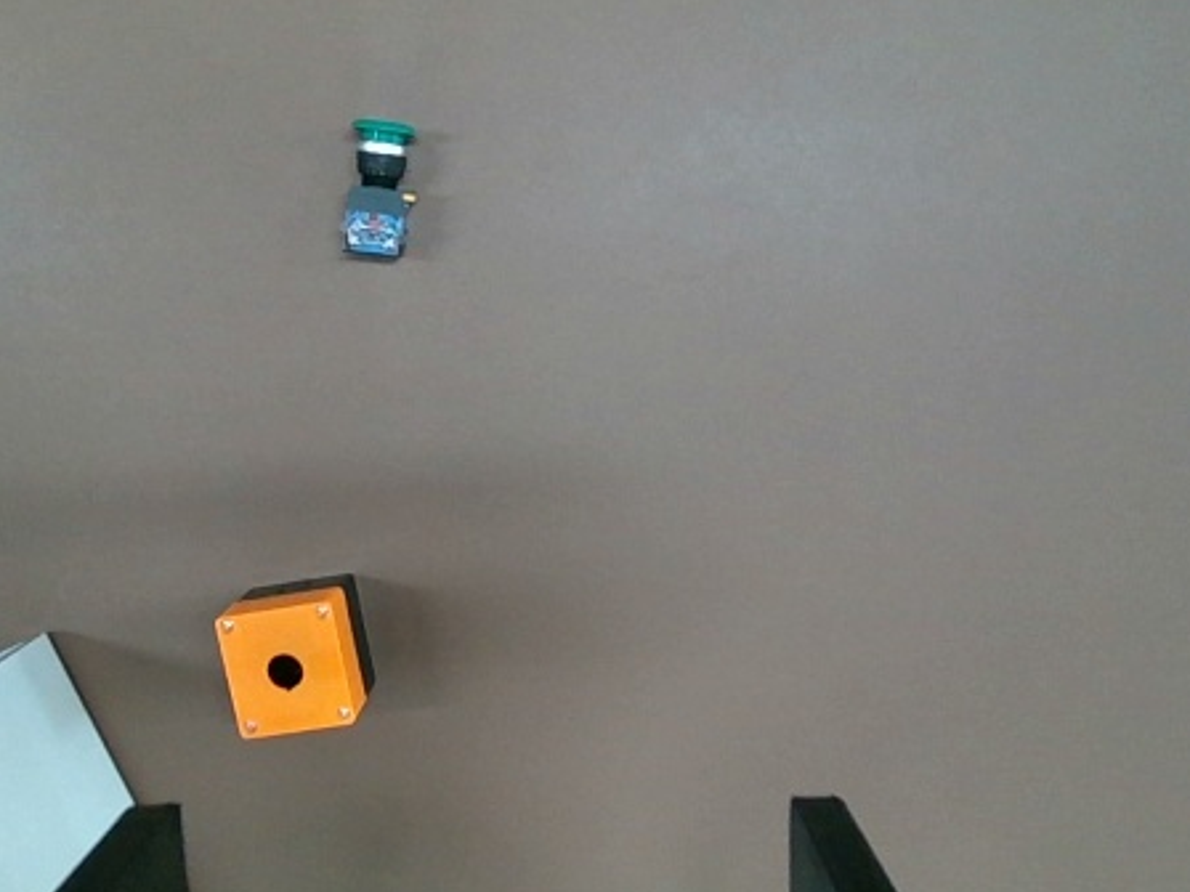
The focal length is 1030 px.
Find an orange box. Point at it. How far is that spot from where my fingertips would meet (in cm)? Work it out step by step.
Where the fingertips would meet: at (488, 818), depth ≈ 16.4 cm
Orange box: at (293, 641), depth ≈ 61.2 cm
Forward = object depth - fingertip depth = 61.2 - 16.4 = 44.8 cm
Right of the fingertips ≈ -14.6 cm
Down from the fingertips ≈ 5.7 cm
Total distance = √(forward² + right² + down²) = √(44.8² + (-14.6)² + 5.7²) = 47.5 cm
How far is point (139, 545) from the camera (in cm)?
67.2
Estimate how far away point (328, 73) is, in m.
0.62
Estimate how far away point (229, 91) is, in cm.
62.6
